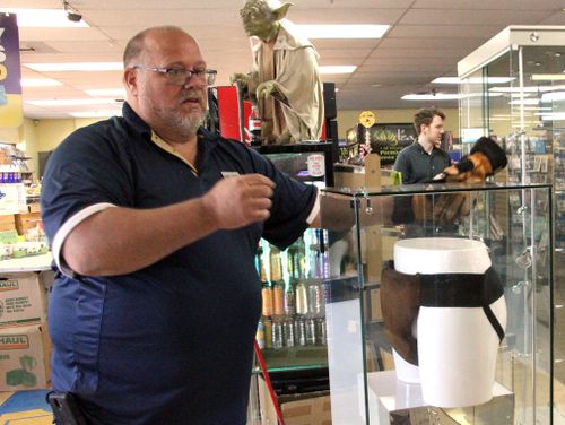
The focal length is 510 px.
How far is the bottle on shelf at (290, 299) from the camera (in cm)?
285.2
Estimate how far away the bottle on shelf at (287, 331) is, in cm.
284.2
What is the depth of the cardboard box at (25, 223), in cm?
625.4
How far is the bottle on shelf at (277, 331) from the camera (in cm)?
283.6
